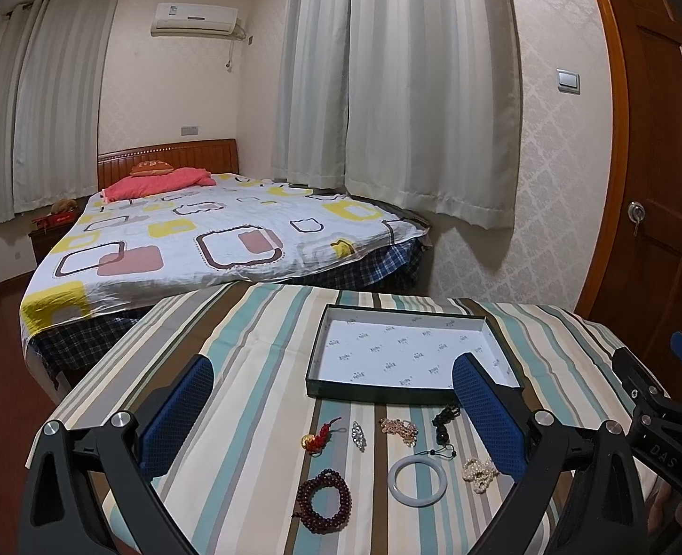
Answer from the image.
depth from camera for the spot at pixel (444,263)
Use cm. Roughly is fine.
The depth is 123 cm.
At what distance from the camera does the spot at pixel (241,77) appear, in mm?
It's 2274 mm away.
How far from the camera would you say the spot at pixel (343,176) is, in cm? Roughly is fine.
It's about 152 cm away.
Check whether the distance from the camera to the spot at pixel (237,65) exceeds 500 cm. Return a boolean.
false
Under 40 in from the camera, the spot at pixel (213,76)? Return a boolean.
false
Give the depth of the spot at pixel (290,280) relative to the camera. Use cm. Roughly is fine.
About 87 cm.
